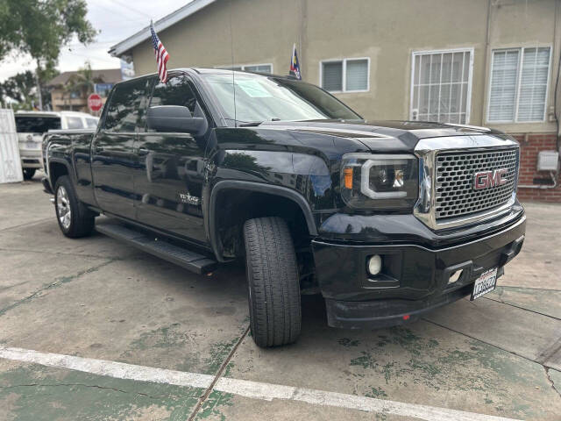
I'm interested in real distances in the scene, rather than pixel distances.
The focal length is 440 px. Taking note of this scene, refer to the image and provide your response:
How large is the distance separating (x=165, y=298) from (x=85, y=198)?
2115mm

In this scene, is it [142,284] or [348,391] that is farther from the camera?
[142,284]

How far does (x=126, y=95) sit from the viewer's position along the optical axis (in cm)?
453

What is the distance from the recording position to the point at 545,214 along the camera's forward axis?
7059 millimetres

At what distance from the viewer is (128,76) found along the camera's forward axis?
12.0 meters

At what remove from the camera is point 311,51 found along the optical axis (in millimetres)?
9367

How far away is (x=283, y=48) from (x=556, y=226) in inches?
250

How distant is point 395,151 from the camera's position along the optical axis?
2324 millimetres

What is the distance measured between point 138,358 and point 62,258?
263 cm

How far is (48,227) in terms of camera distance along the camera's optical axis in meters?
6.46

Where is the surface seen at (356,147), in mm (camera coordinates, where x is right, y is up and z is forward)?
(403, 333, 2316)

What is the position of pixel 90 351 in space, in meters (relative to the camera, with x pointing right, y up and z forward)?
(-1.25, -0.93, 2.88)

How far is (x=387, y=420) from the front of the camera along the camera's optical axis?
2.18 metres

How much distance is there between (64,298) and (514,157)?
375cm

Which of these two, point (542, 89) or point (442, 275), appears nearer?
point (442, 275)

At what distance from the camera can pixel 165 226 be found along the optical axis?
150 inches

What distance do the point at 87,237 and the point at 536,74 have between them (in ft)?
27.0

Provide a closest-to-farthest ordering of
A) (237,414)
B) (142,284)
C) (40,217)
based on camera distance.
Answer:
1. (237,414)
2. (142,284)
3. (40,217)

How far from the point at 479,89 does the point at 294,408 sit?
7.91 m

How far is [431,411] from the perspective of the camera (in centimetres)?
224

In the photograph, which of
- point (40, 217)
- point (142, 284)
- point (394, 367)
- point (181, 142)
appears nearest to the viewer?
point (394, 367)

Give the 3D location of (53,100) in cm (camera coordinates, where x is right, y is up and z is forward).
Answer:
(-3786, 1838, 7275)

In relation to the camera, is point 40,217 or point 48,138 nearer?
point 48,138
